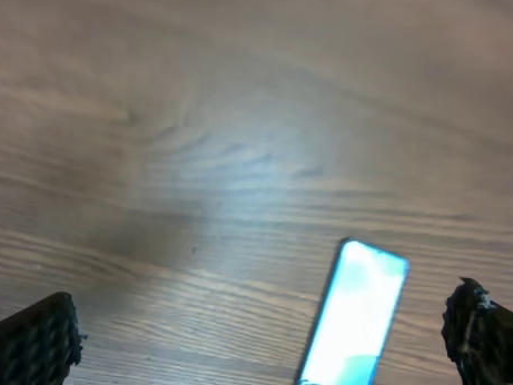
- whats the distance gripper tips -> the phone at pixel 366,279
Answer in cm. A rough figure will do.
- 29 cm
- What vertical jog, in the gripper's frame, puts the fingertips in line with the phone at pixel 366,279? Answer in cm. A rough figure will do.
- down: 17 cm
